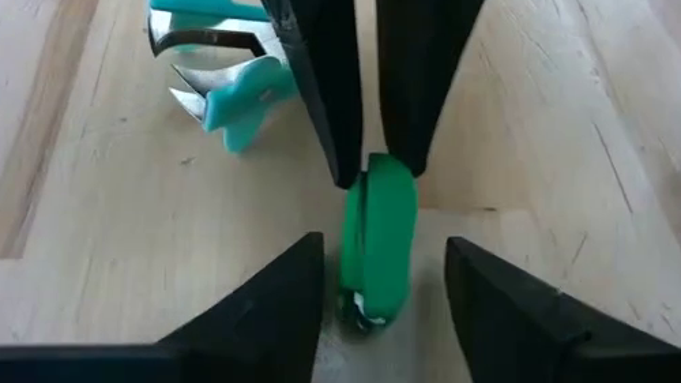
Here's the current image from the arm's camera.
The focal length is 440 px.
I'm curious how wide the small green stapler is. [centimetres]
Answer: 1.5 centimetres
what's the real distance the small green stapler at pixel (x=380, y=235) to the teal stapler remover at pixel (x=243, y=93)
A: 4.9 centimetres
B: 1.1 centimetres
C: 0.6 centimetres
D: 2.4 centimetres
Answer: A
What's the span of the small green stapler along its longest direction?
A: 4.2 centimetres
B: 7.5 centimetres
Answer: A
